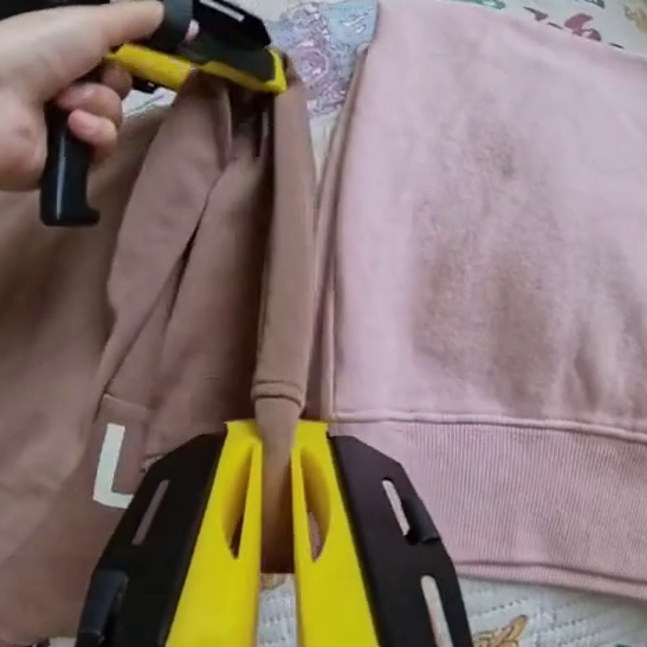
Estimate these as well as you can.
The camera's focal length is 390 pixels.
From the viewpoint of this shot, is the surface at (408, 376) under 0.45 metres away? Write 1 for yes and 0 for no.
1

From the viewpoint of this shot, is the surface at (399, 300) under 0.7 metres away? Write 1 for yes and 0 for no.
1

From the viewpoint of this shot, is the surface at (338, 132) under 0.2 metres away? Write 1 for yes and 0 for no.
0

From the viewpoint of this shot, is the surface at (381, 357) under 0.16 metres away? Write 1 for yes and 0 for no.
0

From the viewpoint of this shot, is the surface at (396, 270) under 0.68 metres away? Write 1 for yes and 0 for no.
1

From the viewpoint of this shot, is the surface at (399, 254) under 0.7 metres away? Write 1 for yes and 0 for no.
1

